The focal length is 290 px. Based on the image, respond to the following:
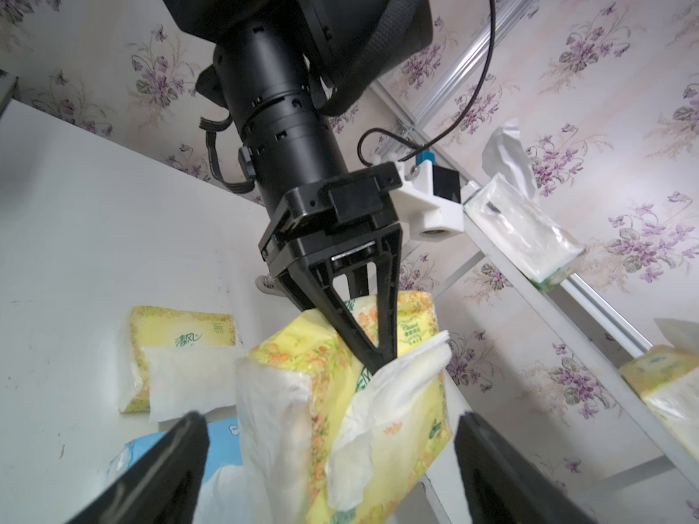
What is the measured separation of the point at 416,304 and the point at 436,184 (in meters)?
0.082

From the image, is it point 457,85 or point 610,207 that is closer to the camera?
point 610,207

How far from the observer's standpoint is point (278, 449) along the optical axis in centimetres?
12.3

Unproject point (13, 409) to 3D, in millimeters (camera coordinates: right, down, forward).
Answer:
(-276, 113, 220)

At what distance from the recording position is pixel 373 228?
0.166m

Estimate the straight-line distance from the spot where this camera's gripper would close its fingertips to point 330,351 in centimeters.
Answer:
5.1

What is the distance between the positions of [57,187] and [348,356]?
1.542ft

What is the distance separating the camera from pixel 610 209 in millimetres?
564

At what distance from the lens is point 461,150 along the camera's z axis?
75.0 cm

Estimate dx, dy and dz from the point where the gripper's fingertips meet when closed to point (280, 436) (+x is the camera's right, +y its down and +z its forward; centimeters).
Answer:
(-2.3, 1.9, 2.8)

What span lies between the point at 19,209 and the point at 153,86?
336mm

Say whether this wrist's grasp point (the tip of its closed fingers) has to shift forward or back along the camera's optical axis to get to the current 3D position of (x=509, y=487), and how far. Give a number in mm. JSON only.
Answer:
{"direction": "back", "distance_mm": 23}

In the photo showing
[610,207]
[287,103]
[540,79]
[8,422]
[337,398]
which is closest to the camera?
[337,398]

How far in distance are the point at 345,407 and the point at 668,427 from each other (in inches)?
8.85

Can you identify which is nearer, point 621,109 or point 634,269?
point 634,269

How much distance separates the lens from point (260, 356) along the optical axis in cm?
13.9

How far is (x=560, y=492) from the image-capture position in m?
0.068

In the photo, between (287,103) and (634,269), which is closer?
(287,103)

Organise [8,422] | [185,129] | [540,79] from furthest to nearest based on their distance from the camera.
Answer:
[540,79] → [185,129] → [8,422]

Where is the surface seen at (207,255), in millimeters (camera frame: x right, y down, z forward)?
(-249, -11, 495)

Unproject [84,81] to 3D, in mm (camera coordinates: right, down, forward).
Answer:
(-470, -298, 483)

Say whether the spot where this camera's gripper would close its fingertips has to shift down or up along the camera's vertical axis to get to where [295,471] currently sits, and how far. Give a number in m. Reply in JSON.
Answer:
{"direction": "down", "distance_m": 0.032}

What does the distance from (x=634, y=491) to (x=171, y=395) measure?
666 millimetres

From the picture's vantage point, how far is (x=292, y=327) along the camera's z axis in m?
0.159

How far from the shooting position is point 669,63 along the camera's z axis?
557mm

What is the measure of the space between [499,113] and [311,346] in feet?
2.507

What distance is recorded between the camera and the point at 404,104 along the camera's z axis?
0.785 meters
